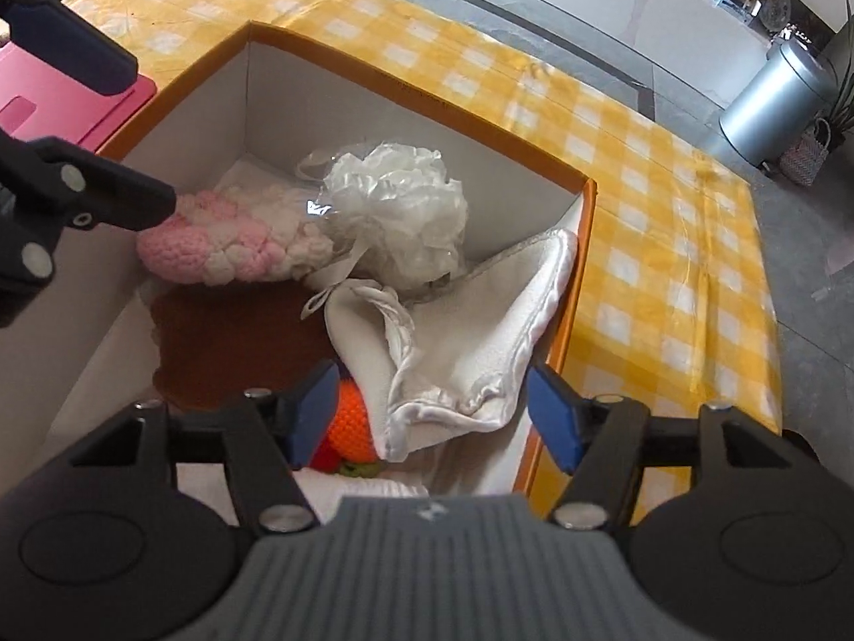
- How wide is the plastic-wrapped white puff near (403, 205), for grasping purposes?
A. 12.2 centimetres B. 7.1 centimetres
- B
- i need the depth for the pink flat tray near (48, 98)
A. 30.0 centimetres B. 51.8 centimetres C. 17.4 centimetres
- C
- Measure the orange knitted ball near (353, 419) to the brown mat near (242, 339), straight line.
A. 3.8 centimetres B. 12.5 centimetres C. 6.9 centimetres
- C
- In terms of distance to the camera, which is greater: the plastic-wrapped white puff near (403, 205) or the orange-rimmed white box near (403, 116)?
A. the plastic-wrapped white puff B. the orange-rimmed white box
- B
